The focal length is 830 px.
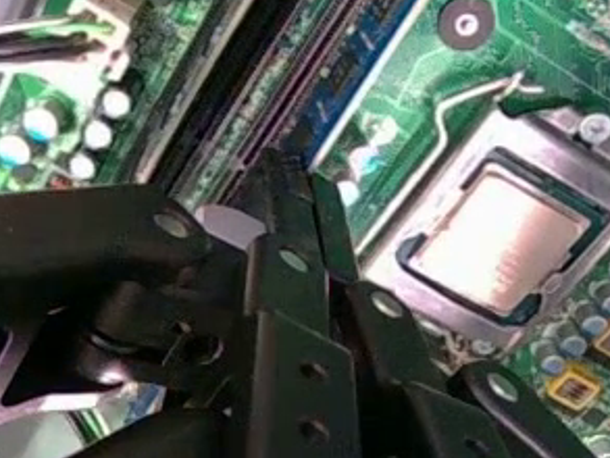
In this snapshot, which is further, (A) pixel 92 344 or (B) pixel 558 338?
(B) pixel 558 338

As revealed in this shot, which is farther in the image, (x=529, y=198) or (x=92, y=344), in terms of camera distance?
(x=529, y=198)

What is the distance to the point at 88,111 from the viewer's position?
0.182m

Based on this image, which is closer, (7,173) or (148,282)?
(148,282)

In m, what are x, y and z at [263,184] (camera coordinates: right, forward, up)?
(-0.008, 0.157, 0.008)

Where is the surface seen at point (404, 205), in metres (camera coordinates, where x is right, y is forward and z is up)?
(0.023, 0.199, 0.006)

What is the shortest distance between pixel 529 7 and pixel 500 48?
10 mm

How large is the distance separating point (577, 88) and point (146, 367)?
123mm

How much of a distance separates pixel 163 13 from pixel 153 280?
0.080 metres

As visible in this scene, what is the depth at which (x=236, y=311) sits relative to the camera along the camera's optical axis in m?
0.113

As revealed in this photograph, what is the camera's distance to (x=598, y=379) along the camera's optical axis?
22.5cm

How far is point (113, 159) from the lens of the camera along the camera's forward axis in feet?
0.602

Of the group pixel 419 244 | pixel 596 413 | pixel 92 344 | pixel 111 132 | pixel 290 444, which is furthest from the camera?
pixel 596 413

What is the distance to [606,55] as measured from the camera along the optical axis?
185 millimetres

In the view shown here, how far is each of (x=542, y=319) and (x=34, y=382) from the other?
141 millimetres

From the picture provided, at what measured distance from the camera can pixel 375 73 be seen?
0.185 m

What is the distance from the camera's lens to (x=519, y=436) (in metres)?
0.117

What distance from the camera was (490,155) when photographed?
191mm

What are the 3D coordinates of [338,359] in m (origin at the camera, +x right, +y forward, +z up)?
(0.004, 0.102, -0.016)

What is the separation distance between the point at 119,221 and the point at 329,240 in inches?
1.75

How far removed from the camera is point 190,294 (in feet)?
0.377

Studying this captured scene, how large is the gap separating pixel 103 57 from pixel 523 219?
0.338 ft

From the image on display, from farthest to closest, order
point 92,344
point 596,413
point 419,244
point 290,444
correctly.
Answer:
point 596,413 > point 419,244 > point 92,344 > point 290,444
